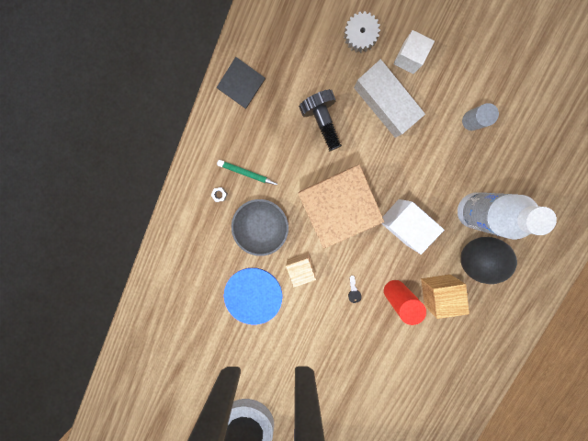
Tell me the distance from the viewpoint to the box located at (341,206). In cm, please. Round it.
About 35 cm.
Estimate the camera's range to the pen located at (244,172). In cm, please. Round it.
I'd estimate 42 cm.
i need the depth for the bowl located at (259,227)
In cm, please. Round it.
Around 43 cm.
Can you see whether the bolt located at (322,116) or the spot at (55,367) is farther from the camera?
the spot at (55,367)
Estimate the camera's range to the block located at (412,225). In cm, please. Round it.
Its depth is about 37 cm.
